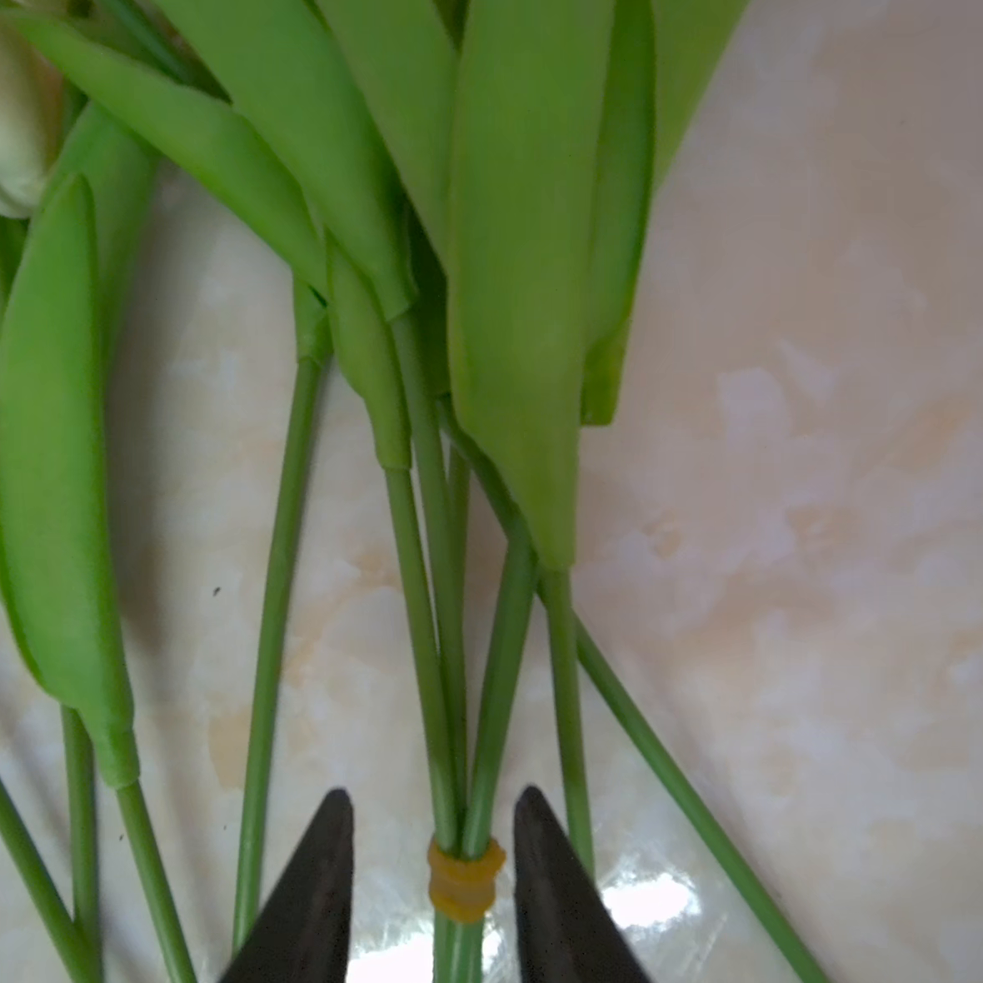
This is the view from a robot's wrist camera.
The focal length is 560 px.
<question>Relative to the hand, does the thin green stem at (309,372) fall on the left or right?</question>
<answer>left</answer>
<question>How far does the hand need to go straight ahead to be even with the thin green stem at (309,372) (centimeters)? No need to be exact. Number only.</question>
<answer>6</answer>
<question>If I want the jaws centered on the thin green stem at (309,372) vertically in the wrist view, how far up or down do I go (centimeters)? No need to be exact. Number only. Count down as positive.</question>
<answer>-6</answer>
